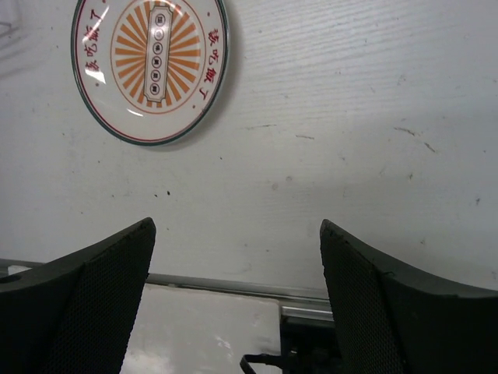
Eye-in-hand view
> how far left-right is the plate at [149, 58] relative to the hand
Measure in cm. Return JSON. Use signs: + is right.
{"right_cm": -9}
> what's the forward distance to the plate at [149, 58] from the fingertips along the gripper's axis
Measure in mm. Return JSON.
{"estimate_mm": 209}
